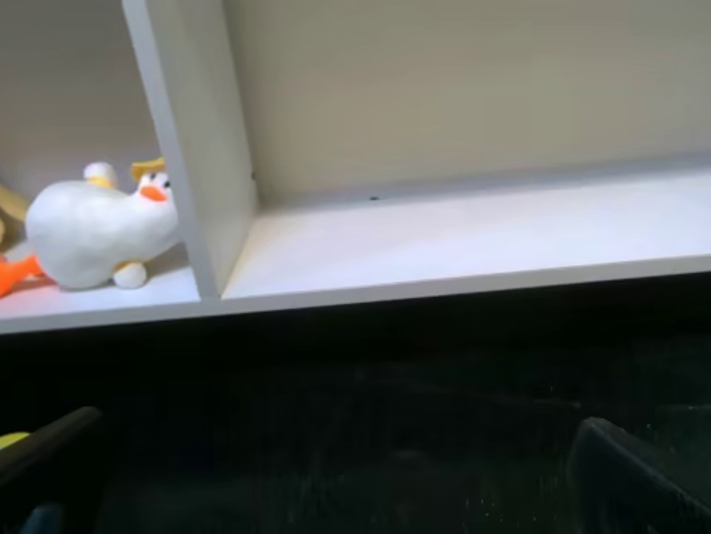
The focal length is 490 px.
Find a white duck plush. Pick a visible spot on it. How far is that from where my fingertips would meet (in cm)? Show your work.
Where the fingertips would meet: pixel (342, 420), depth ≈ 9.9 cm
White duck plush: pixel (101, 230), depth ≈ 32.4 cm
Ahead = object depth - fingertip depth = 32.4 - 9.9 = 22.5 cm
Right of the fingertips ≈ -16.1 cm
Down from the fingertips ≈ -5.8 cm
Total distance = √(ahead² + right² + down²) = √(22.5² + (-16.1)² + (-5.8)²) = 28.3 cm
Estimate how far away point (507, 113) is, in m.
0.45
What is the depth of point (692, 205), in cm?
36.6
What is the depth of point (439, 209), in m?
0.41
